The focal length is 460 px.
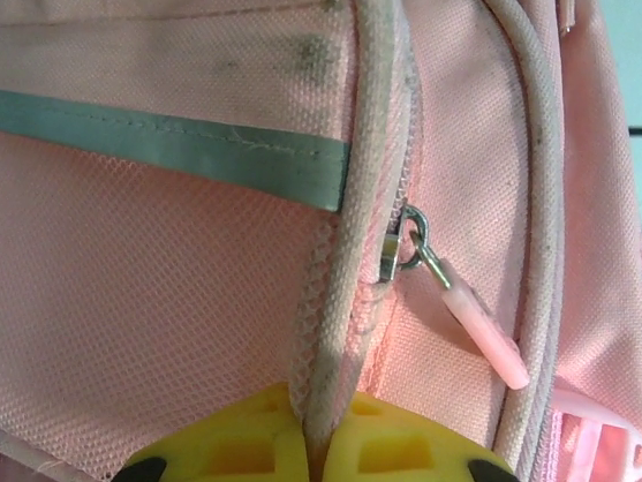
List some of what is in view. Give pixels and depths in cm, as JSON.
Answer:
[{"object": "pale reflective strip", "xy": [165, 141], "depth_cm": 9.8}]

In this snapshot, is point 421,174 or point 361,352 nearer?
point 361,352

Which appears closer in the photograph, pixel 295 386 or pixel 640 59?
pixel 295 386

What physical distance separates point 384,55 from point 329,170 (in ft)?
0.07

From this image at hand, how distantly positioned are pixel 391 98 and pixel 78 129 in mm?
76

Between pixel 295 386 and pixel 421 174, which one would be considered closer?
pixel 295 386

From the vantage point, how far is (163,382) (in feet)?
0.32

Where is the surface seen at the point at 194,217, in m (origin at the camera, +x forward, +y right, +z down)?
(0.100, -0.028, -0.005)

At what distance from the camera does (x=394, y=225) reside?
3.29 inches

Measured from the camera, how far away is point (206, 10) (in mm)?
101

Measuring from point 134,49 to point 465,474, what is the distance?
111 millimetres

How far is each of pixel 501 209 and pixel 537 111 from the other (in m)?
0.03

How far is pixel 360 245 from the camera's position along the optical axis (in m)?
0.08

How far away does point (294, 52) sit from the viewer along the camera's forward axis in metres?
0.09

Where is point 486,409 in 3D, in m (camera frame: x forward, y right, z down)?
(0.101, 0.036, 0.037)

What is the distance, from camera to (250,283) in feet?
0.31

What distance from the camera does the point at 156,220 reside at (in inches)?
4.03

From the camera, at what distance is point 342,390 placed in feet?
0.25
